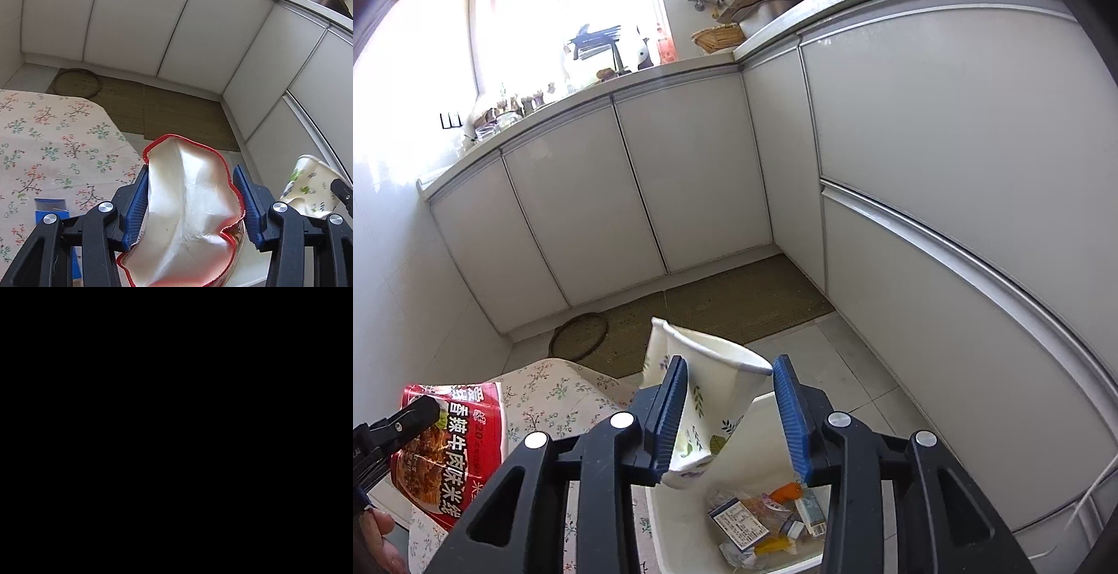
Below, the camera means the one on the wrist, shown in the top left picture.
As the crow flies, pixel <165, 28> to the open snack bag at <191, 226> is 36 inches.
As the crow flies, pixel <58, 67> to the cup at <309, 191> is 46 inches.
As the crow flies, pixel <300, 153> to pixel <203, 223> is 25 inches.
